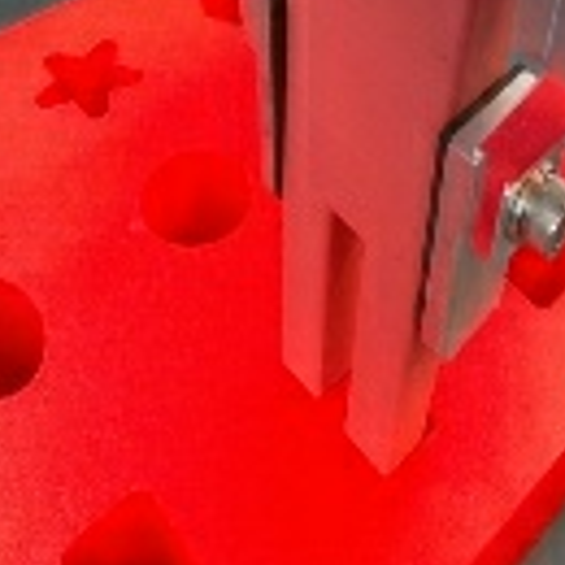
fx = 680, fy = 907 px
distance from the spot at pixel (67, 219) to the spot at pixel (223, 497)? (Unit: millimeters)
I'd say 92 mm.
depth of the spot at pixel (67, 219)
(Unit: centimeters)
21.9 cm, roughly.
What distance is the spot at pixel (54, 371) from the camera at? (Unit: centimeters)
Somewhere near 18.7 cm.
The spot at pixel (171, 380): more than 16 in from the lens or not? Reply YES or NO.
NO.
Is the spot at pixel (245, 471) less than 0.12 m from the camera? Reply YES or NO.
NO.
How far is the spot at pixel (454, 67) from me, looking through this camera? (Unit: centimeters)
10.2 cm or so.
